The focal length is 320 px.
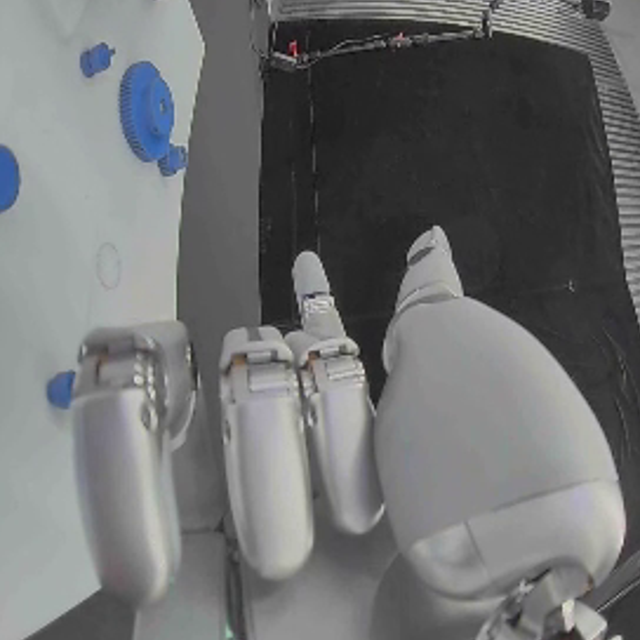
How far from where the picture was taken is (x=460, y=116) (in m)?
0.879

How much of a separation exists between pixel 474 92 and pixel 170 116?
103.5 centimetres

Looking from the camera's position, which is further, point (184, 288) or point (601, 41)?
point (601, 41)

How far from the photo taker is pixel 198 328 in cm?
33.1

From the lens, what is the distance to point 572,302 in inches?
32.79

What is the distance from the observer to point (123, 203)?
0.667 ft

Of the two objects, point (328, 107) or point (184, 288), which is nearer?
point (184, 288)

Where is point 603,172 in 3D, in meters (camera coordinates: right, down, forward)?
(1.100, -0.472, 0.852)

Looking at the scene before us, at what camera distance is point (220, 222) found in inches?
16.10

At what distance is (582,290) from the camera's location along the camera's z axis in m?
0.834

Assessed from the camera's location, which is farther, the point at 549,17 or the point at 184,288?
the point at 549,17

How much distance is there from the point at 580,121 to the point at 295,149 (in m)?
1.109

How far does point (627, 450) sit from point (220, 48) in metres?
1.495

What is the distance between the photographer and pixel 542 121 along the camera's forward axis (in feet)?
2.833

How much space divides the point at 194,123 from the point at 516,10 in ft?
5.019

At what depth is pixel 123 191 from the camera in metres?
0.202

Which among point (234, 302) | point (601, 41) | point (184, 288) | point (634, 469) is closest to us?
point (184, 288)

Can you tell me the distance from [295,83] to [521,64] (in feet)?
2.784

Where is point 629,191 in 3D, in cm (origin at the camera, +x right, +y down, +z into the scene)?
(132.4, -44.9, 88.1)

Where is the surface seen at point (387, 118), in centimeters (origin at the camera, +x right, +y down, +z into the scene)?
(19.0, -50.3, 89.2)

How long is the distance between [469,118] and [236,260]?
0.862 m

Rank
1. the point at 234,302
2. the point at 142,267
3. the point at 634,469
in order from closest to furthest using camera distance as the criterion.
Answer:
1. the point at 142,267
2. the point at 234,302
3. the point at 634,469

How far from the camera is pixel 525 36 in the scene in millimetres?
873
